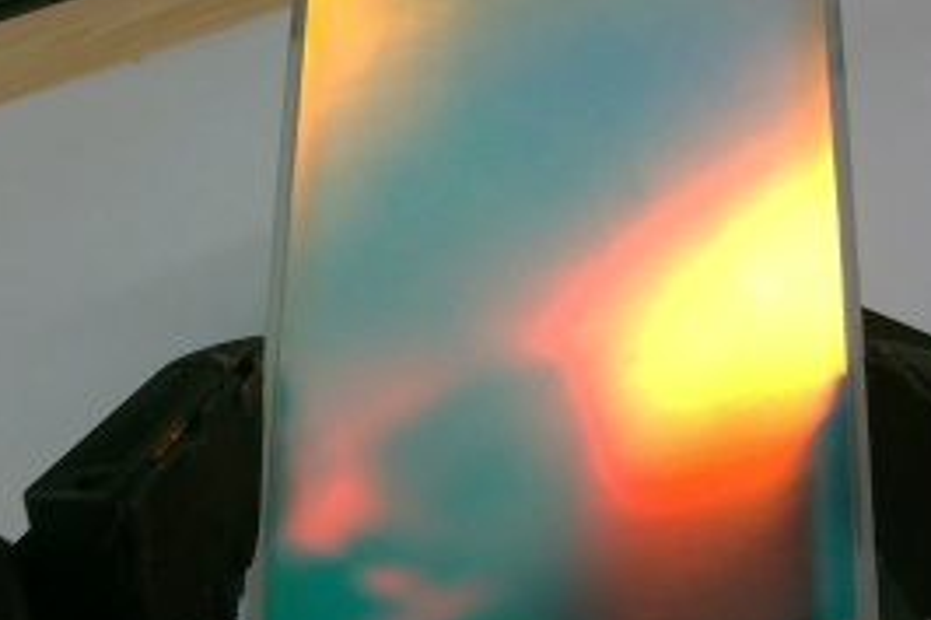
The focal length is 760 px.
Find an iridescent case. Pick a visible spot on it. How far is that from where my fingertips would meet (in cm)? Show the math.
Where the fingertips would meet: at (555, 412), depth ≈ 11.4 cm
Iridescent case: at (565, 600), depth ≈ 8.1 cm
Ahead = object depth − fingertip depth = 8.1 − 11.4 = -3.3 cm
Right of the fingertips ≈ -0.2 cm
Down from the fingertips ≈ 1.8 cm
Total distance = √(ahead² + right² + down²) = √((-3.3)² + (-0.2)² + 1.8²) = 3.8 cm
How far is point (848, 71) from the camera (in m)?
0.29
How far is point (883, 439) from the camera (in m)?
0.09
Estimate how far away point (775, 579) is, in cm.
8.1
